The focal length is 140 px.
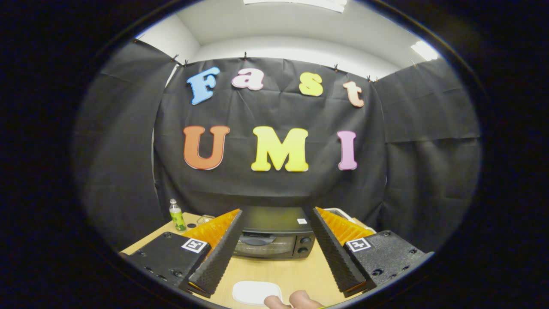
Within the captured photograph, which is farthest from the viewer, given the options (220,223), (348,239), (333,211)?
(333,211)

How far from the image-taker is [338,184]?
845 mm

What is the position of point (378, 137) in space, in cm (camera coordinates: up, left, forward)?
(20.1, -80.0, 89.0)

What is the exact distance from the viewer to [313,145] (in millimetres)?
849

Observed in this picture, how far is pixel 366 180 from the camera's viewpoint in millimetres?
874

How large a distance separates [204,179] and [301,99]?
0.852 meters

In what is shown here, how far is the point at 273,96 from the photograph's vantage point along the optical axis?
85.2cm

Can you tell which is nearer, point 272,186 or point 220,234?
point 220,234

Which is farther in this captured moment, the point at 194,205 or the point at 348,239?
the point at 194,205

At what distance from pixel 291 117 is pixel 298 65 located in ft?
1.885

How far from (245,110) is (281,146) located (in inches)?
14.02

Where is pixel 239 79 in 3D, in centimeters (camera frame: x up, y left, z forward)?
(67.0, 28.0, 82.9)

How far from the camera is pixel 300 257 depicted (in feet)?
1.316

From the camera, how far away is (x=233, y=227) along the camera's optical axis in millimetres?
106

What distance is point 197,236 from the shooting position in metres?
0.080

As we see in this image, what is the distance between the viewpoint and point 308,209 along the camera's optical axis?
2.628 feet

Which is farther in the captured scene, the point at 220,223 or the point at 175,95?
the point at 175,95

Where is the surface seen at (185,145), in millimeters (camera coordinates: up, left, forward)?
(105, 567, 731)

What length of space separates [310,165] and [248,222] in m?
0.534

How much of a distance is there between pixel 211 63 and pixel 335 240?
137.0cm

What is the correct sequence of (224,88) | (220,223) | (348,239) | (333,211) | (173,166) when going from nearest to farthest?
(348,239)
(220,223)
(333,211)
(173,166)
(224,88)

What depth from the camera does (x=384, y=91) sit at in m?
0.814

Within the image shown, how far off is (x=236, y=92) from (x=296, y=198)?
2.850 ft
